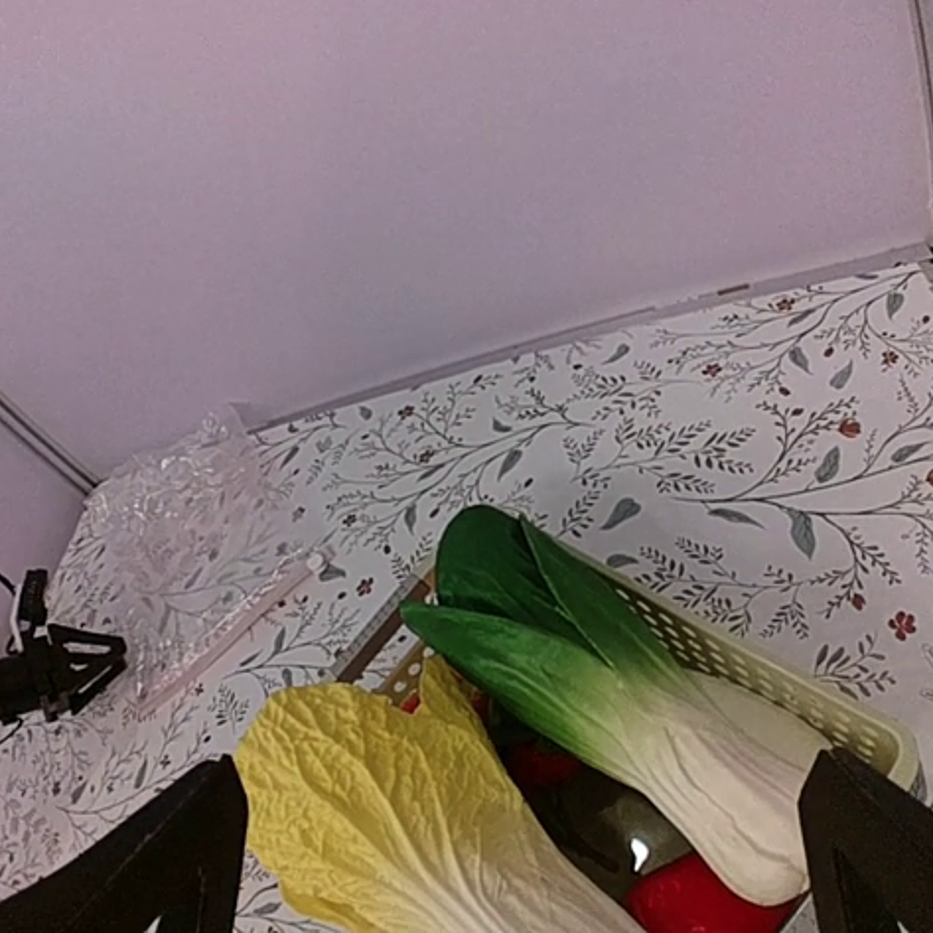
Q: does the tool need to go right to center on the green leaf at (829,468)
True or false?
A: true
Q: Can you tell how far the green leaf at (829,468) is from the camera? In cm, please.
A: approximately 41.8 cm
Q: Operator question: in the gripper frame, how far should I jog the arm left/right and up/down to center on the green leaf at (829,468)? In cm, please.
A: right by 21.1 cm / down by 9.7 cm
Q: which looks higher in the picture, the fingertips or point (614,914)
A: the fingertips
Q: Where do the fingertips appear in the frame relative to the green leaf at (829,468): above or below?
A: below
